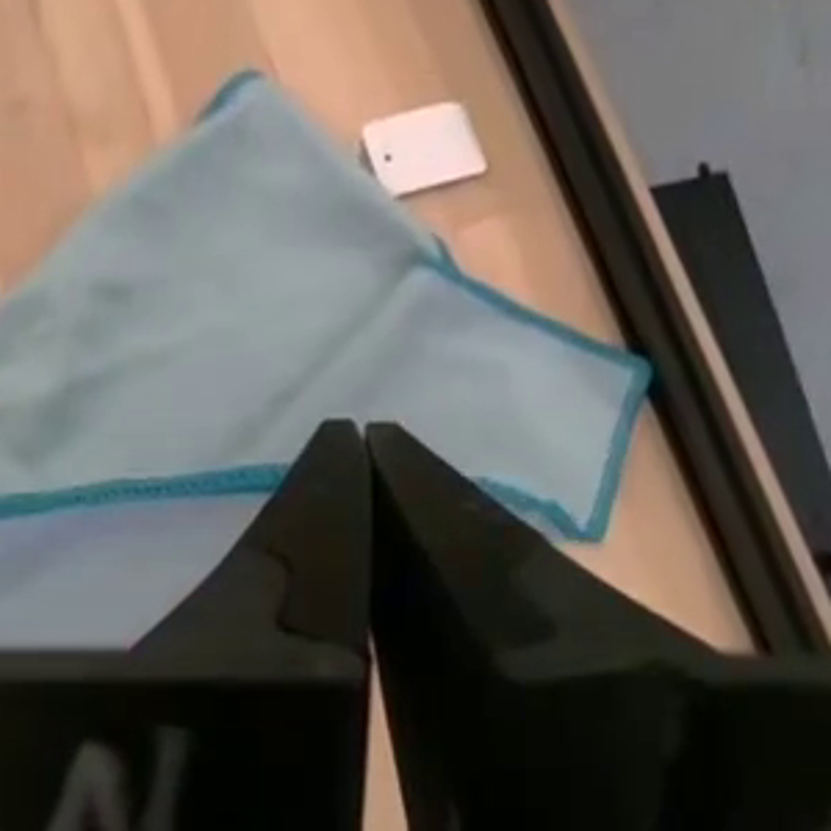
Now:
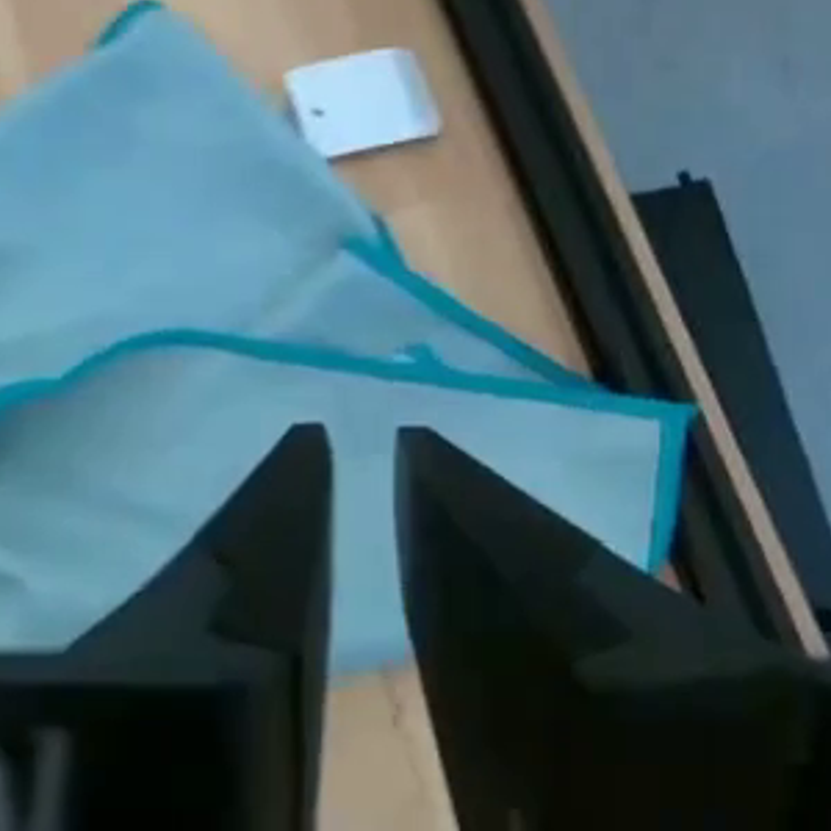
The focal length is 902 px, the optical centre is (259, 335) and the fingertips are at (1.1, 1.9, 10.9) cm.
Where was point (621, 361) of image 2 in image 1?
[651, 338]
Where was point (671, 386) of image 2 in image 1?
[690, 357]
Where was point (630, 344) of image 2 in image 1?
[658, 325]
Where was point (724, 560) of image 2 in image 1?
[734, 498]
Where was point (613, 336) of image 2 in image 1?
[645, 320]
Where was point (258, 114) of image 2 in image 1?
[338, 164]
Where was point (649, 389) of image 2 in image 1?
[672, 362]
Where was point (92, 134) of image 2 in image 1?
[206, 187]
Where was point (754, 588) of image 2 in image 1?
[761, 528]
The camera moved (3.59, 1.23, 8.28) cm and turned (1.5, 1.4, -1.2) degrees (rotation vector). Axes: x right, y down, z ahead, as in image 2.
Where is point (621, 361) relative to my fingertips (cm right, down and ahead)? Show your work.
Same point in image 1: (651, 338)
Lens distortion: small
Corrected for the turn = (651, 338) rotated by (-1.5, -1.4, 1.2) degrees = (625, 369)
Parallax in y = 369 - 361 = 8 px, too small to triangulate
Depth by eye ≈ 29.2 cm
Right of the camera = (x - centre x) · depth / focal length = (621 - 259) · 29.2 / 902 = 11.7 cm
Down from the camera = (y - centre y) · depth / focal length = (361 - 335) · 29.2 / 902 = 0.8 cm
Offset = (right, down, depth) - fingertips = (11.7, 0.8, 29.2) - (1.1, 1.9, 10.9) = (10.6, -1.1, 18.3) cm
Between the fingers? no
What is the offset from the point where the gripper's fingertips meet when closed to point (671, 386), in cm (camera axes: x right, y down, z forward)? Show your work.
Same point in image 1: (690, 357)
Lens distortion: small
Corrected for the turn = (690, 357) rotated by (-1.5, -1.4, 1.2) degrees = (663, 389)
Parallax in x = 663 - 671 = -8 px, too small to triangulate
Depth by eye ≈ 28.9 cm
Right of the camera = (x - centre x) · depth / focal length = (671 - 259) · 28.9 / 902 = 13.2 cm
Down from the camera = (y - centre y) · depth / focal length = (386 - 335) · 28.9 / 902 = 1.6 cm
Offset = (right, down, depth) - fingertips = (13.2, 1.6, 28.9) - (1.1, 1.9, 10.9) = (12.1, -0.3, 18.0) cm
Between the fingers? no
